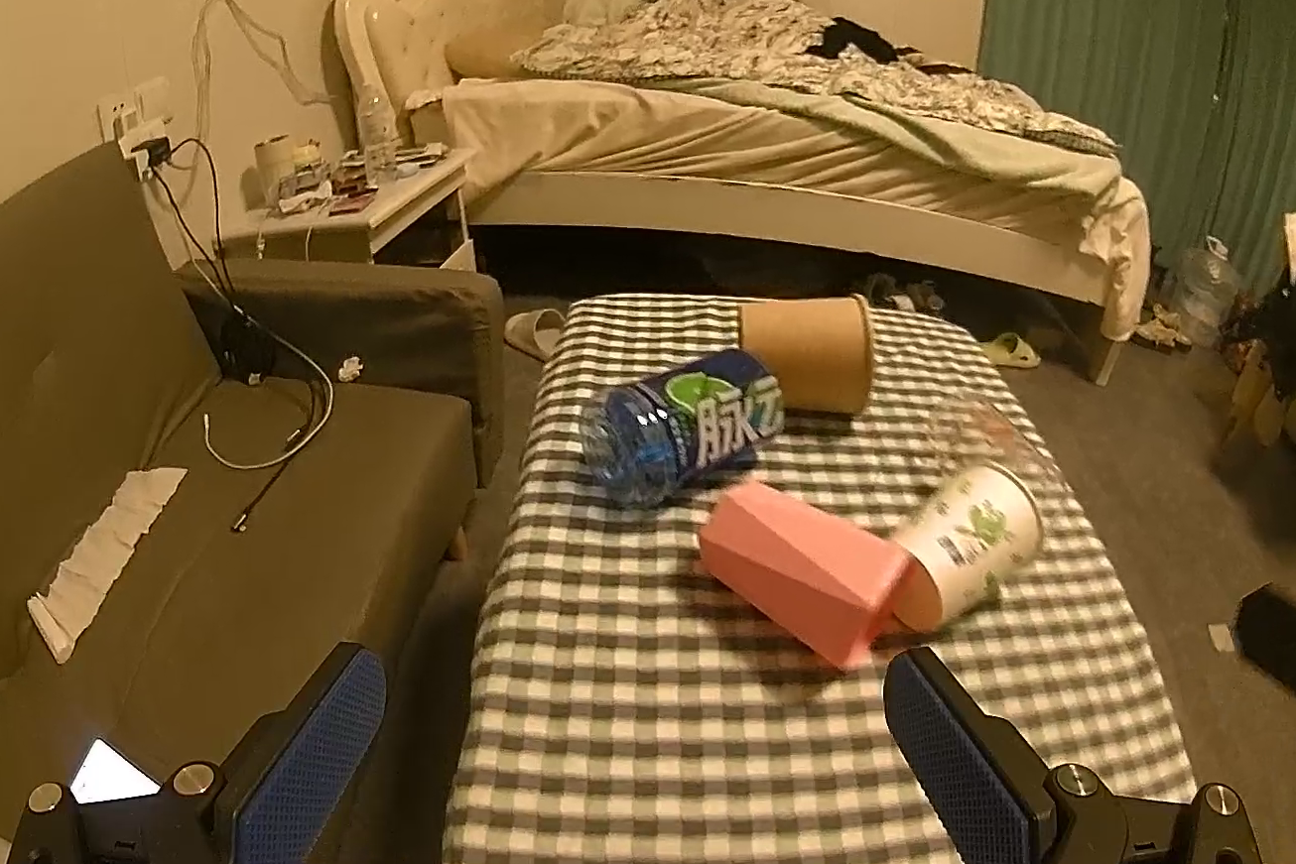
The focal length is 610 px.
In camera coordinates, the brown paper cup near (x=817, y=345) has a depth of 0.38 metres.
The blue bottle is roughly 0.06 metres across.
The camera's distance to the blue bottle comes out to 0.32 metres.
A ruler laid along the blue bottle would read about 0.12 metres.
